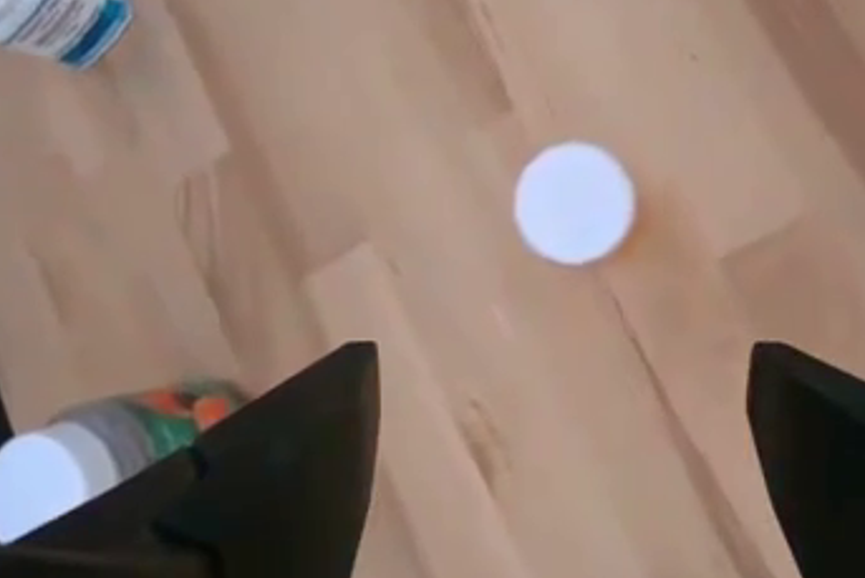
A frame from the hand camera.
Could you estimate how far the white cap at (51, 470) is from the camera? 30.3 cm
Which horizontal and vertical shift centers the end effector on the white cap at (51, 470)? left 17.7 cm; down 13.4 cm
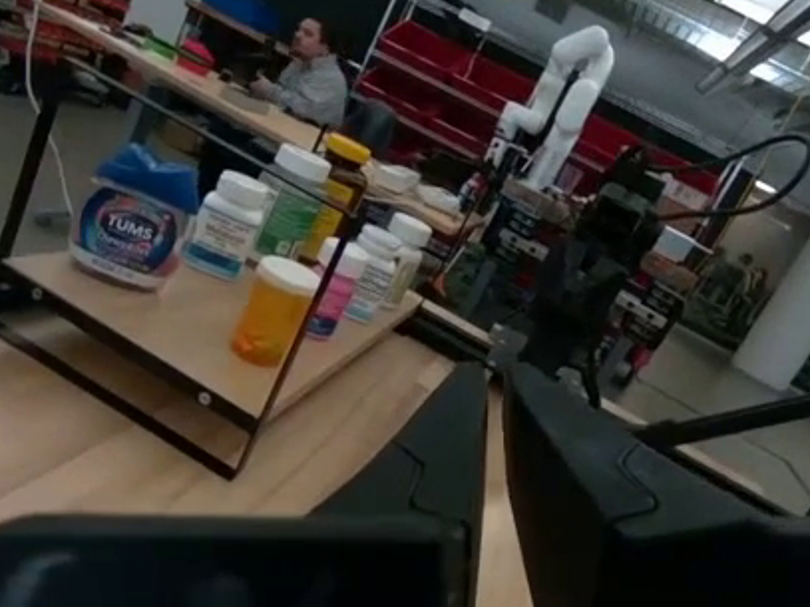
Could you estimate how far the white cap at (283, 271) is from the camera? 42.6 cm
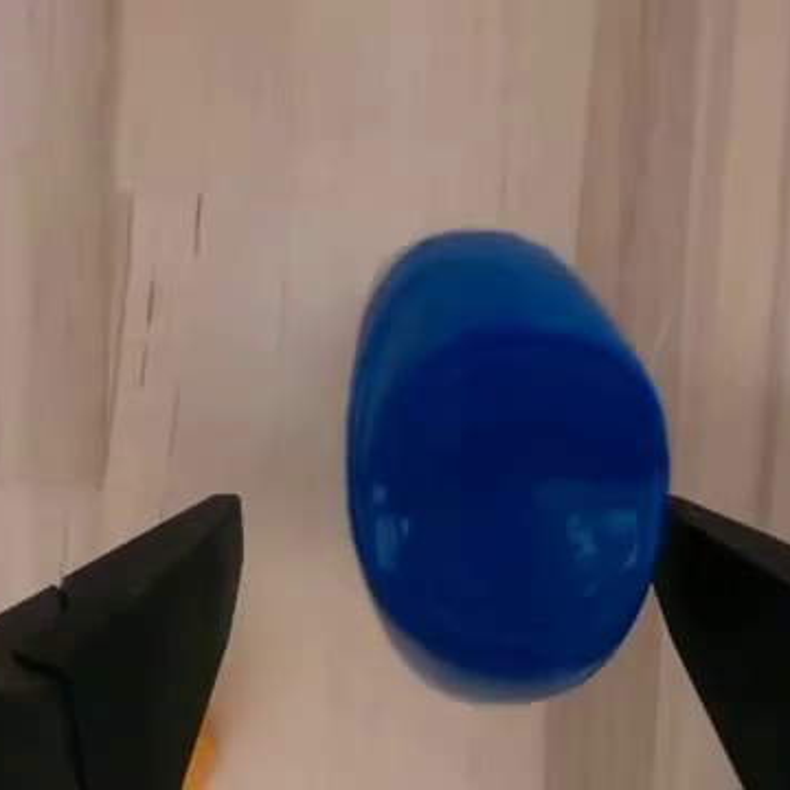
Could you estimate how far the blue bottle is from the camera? 8.3 cm
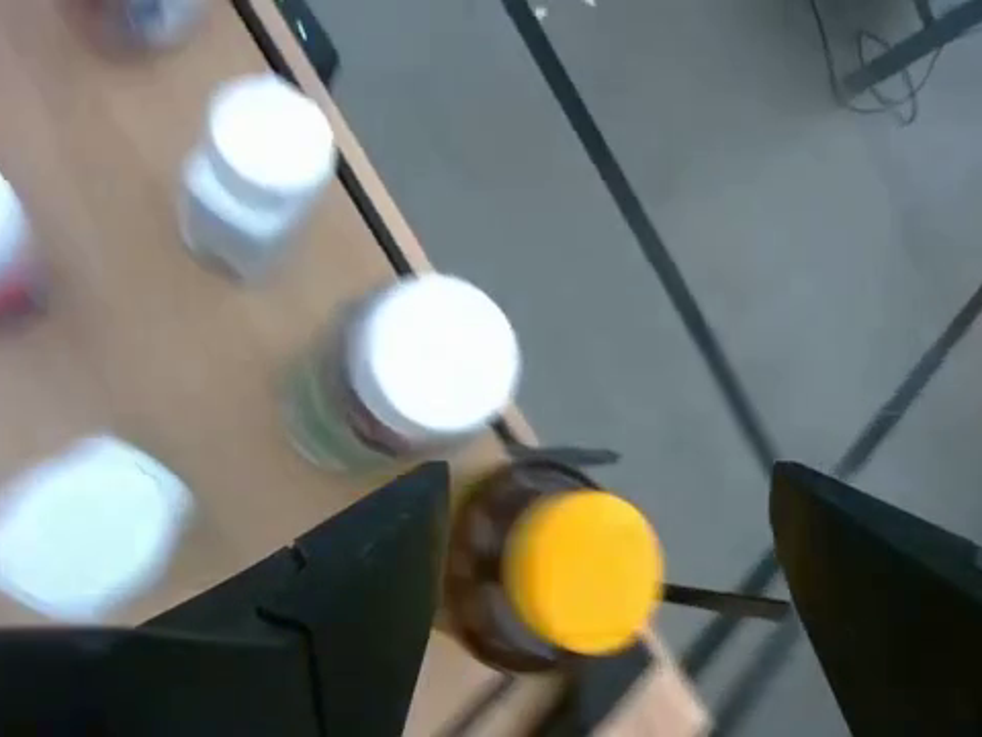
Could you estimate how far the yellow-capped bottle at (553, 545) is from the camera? 18.9 cm
